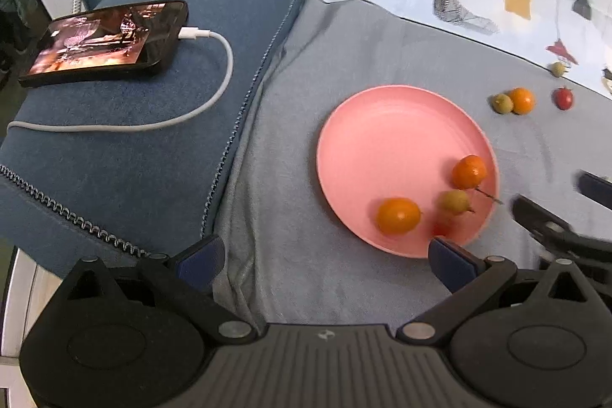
As the frame is displayed, does the pink plate at (389, 142) sit down or up from the small orange fruit at (399, 216)?
up

Which direction in the image, down or up, should the grey cloth at (295, 266) be moved toward the pink plate at (389, 142)?
up

left or right: which way does the grey cloth at (295, 266) go to reach the pink plate at (389, 142)?
right

